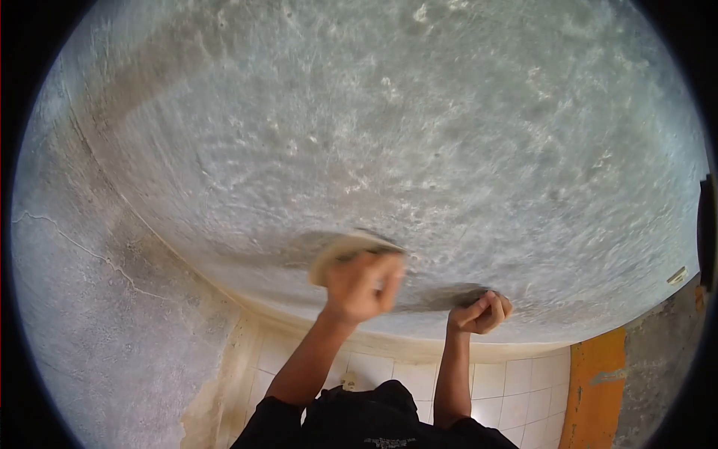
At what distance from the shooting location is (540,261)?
0.223 meters

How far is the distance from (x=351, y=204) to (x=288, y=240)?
13.6 centimetres

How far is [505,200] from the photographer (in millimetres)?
167

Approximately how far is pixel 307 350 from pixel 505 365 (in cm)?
172.4

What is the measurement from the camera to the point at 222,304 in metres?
0.959

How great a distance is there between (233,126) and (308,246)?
0.608 feet

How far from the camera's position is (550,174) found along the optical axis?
13.1 centimetres

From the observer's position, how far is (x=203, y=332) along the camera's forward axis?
807 millimetres

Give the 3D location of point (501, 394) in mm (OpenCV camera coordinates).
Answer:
(1028, 1212, 1179)

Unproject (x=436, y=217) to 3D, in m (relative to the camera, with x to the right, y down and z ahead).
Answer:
(0.066, -0.015, 0.206)

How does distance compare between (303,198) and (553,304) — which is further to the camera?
(553,304)

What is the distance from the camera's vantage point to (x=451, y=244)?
0.236m

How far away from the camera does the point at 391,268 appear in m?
0.240

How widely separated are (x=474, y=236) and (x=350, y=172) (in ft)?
0.448

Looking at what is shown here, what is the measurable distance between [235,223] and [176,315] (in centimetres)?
70.3

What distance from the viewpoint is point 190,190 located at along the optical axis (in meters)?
0.257

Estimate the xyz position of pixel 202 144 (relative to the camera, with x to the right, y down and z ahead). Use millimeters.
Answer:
(-167, -91, 180)

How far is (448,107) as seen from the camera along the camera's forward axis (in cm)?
11.9

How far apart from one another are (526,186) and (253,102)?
0.221 metres
